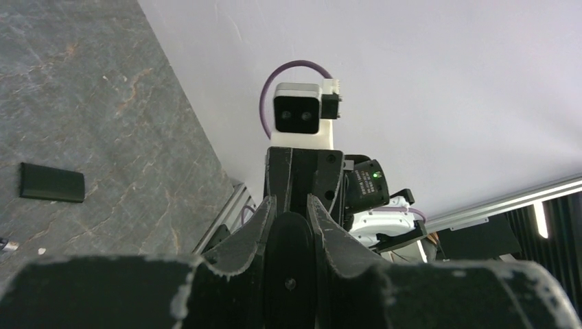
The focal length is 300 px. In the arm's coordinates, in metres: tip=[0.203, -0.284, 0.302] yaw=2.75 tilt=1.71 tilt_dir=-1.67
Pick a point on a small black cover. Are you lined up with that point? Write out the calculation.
Small black cover: at (49, 183)
Spot straight below the gripper: left of the image
Offset right in the image ~ -0.033 m, ignoring height (the point only appears right of the landing spot because of the viewpoint)
Offset up in the image ~ 0.152 m
Image right, in the arm's axes = (cos(yaw), sin(yaw)) = (cos(2.75), sin(2.75)) = (-0.924, 0.382)
Image up, in the arm's axes = (-sin(yaw), cos(yaw)) = (-0.382, -0.924)
Move = offset right * image right + offset up * image up = -0.033 * (-0.924, 0.382) + 0.152 * (-0.382, -0.924) = (-0.028, -0.153) m
Goal = tip + move = (0.203, -0.284) + (-0.028, -0.153) = (0.175, -0.437) m
Length of the move = sqrt((-0.028)**2 + (-0.153)**2) = 0.156 m
Lined up (within 0.02 m)? 0.156 >= 0.02, so no
